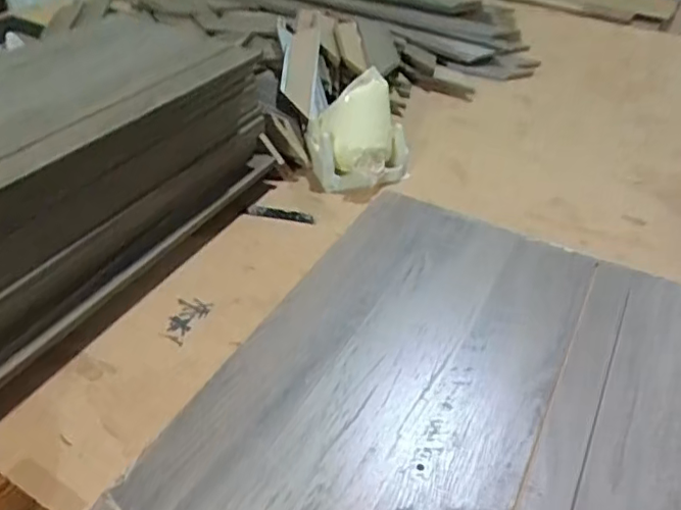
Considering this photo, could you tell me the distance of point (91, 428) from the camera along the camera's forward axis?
455mm

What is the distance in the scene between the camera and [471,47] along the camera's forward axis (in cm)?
99.9

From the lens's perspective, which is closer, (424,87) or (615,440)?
(615,440)

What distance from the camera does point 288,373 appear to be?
493 mm

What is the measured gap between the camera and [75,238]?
1.611 ft

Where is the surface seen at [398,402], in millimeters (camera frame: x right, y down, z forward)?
(44, 111, 458)

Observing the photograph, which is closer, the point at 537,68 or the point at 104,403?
the point at 104,403

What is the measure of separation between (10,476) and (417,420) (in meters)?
0.289

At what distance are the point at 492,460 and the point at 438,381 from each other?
0.238 feet

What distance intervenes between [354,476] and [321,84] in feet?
1.741

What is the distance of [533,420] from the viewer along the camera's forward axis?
0.447m

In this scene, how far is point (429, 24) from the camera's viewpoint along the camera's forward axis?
3.314 ft

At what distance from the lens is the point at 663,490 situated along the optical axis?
42.6cm

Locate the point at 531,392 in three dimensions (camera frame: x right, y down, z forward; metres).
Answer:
(0.148, 0.106, 0.469)

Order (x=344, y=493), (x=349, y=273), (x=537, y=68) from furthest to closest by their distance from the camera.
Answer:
1. (x=537, y=68)
2. (x=349, y=273)
3. (x=344, y=493)

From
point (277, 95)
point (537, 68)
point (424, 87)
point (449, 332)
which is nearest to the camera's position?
point (449, 332)

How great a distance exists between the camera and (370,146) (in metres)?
0.709

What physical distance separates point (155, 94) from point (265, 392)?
27.2cm

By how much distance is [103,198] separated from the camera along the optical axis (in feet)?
1.658

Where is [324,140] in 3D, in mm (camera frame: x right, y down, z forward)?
(-19, -131, 688)

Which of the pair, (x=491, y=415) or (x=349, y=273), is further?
(x=349, y=273)

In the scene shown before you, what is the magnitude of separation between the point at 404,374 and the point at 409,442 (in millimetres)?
60

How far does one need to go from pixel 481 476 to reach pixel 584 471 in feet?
0.260
